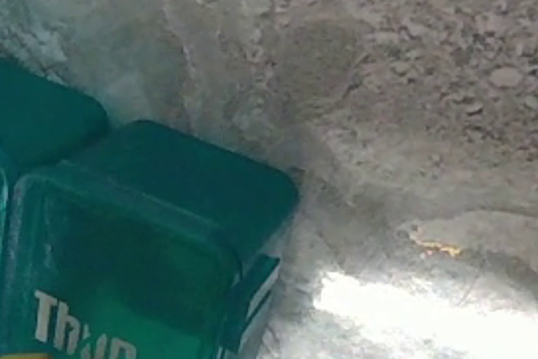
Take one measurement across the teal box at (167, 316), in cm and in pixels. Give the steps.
Real span ≈ 3.2 cm
Opposite edges: (9, 270), (259, 343)
Apparent span = √((259 - 9)² + (343 - 270)²) = 260 px
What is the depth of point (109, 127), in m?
0.11
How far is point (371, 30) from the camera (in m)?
0.09
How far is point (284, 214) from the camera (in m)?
0.10
